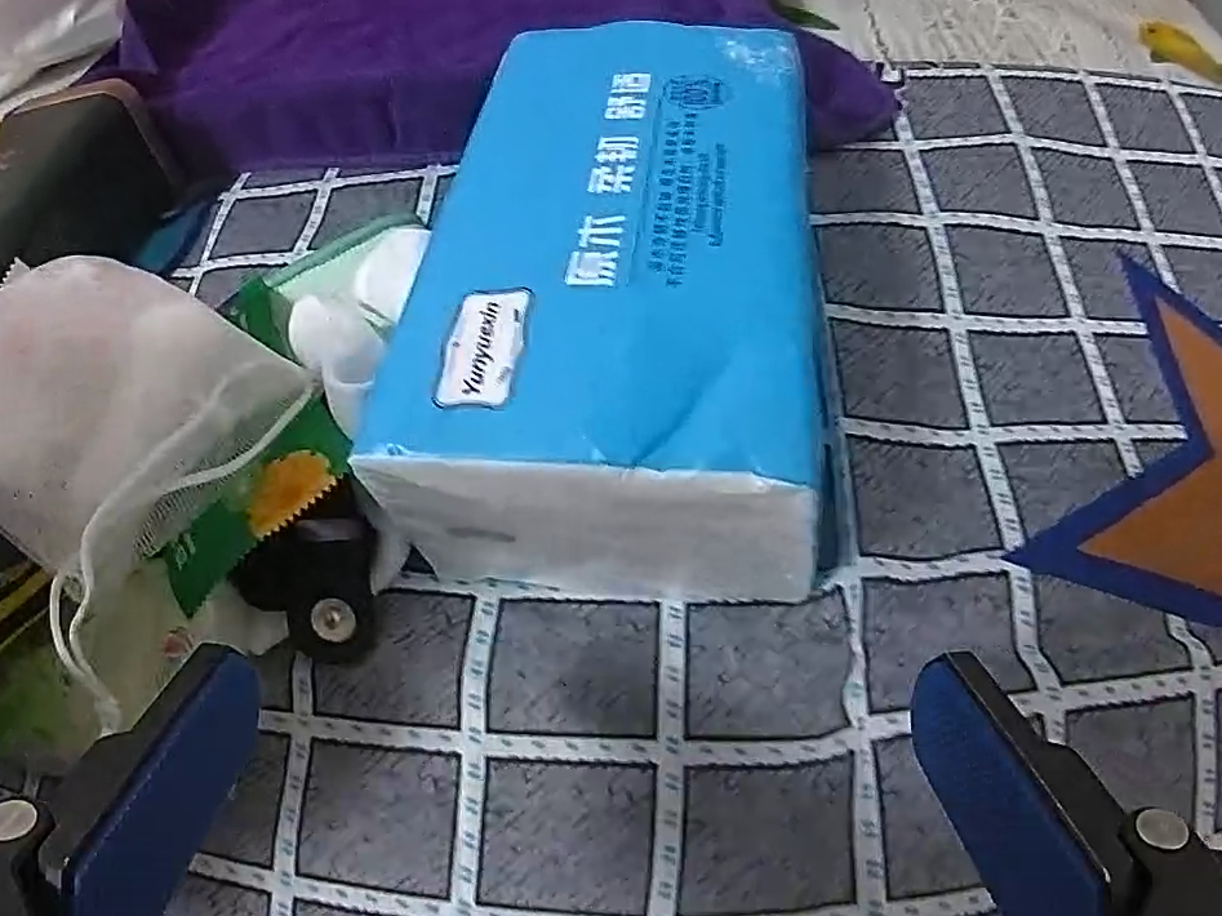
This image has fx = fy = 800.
Would a ruler show the blue tissue pack as wider than 19 cm?
Answer: no
How far are the blue tissue pack at (620, 314) and the grey checked bedspread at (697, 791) from each other (centimeters)? Tell me briefly.
Answer: ~9.9 cm
